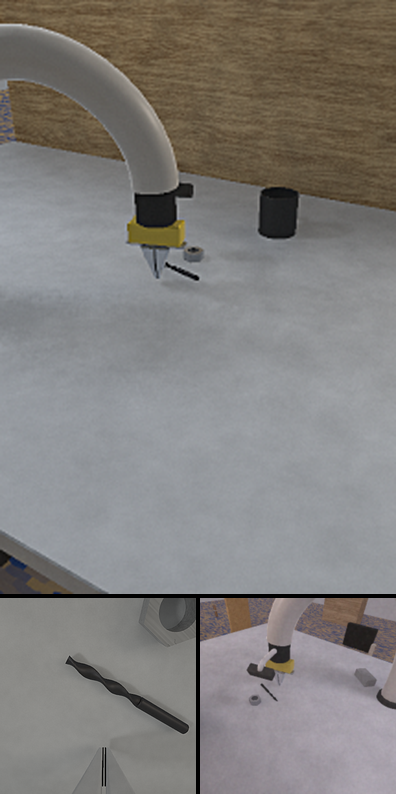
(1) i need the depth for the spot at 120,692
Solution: About 0.117 meters.
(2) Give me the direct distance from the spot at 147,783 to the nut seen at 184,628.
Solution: The distance is about 0.147 meters.
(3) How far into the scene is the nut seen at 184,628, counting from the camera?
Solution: Estimated at 0.090 meters.
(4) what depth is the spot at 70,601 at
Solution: The camera is 0.100 meters from the spot at 70,601.
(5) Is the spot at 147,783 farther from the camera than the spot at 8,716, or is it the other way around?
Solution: It would be the spot at 147,783.
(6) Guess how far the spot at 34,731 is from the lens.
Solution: Roughly 0.144 meters from the viewpoint.
